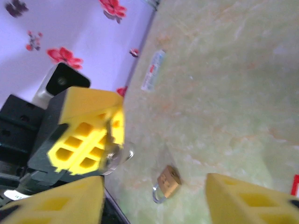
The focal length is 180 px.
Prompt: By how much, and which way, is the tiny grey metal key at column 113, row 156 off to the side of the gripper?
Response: 1.2 inches left

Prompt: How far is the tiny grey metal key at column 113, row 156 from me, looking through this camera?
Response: approx. 5.5 inches

